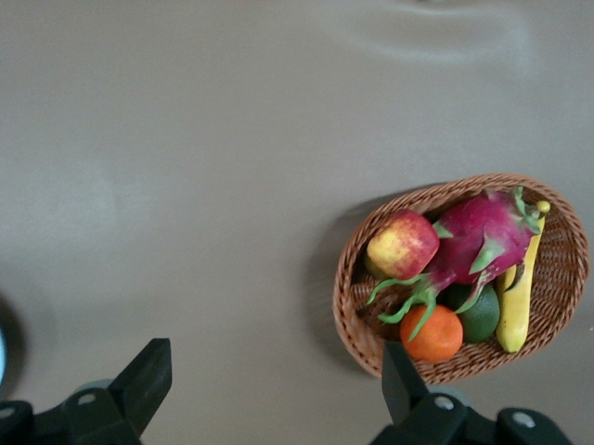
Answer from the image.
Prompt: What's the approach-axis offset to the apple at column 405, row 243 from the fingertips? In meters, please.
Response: 0.199

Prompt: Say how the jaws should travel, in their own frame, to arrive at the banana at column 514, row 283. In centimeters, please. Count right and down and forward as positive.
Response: (26.3, 2.7, 25.6)

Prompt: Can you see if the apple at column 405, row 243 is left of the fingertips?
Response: no

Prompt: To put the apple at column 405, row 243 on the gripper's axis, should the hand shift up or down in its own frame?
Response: up

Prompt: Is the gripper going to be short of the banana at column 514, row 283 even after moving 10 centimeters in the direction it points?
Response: yes

